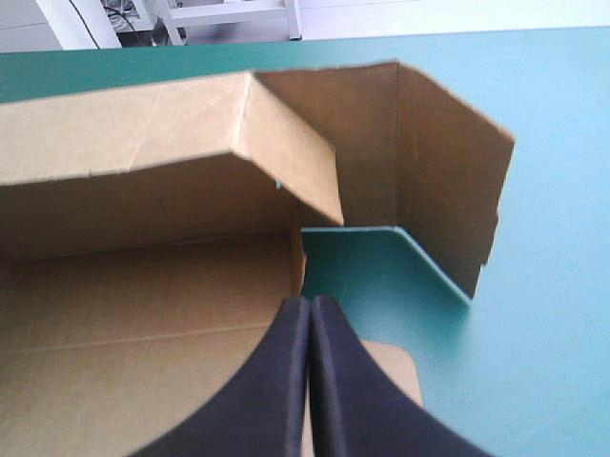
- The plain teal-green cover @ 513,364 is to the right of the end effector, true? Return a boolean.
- true
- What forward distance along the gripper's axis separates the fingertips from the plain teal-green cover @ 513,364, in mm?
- about 193 mm
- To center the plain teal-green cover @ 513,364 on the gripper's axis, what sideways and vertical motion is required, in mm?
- right: 157 mm, then down: 167 mm
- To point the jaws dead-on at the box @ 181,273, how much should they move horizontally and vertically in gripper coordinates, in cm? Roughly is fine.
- left: 12 cm, then down: 14 cm
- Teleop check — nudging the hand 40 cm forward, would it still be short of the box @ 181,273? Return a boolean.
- false
